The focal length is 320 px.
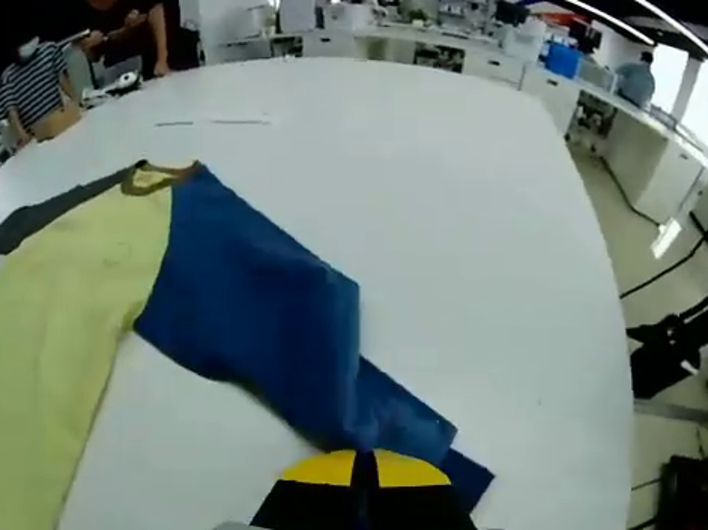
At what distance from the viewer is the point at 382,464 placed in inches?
3.54

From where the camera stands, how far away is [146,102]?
2.179 ft

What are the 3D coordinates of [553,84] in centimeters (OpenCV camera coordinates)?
(128.8, -123.3, 154.2)

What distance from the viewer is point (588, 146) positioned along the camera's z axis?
2651mm

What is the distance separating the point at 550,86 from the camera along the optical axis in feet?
5.117

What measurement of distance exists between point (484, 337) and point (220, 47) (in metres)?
2.885

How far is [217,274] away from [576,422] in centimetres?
26.6

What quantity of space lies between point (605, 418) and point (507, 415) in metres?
0.080

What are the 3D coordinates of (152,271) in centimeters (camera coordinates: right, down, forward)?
(-16.0, 0.1, 21.8)

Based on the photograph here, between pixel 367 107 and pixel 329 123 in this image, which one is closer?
pixel 329 123

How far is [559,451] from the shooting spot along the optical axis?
0.134m

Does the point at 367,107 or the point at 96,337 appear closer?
the point at 96,337

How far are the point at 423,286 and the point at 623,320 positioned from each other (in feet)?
0.607

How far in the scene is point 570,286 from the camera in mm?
221

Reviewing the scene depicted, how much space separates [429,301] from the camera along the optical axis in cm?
20.9

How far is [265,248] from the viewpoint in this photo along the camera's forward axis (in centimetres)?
23.0

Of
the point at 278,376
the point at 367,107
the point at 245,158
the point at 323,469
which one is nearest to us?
the point at 323,469

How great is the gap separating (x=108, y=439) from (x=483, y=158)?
0.453 meters

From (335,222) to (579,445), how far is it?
0.803 ft

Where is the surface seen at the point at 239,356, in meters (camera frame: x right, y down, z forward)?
(-0.067, 0.053, 0.172)

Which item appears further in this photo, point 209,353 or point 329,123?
point 329,123

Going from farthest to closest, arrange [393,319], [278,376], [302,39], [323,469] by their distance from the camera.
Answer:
[302,39]
[393,319]
[278,376]
[323,469]

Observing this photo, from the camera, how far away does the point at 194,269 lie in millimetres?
221
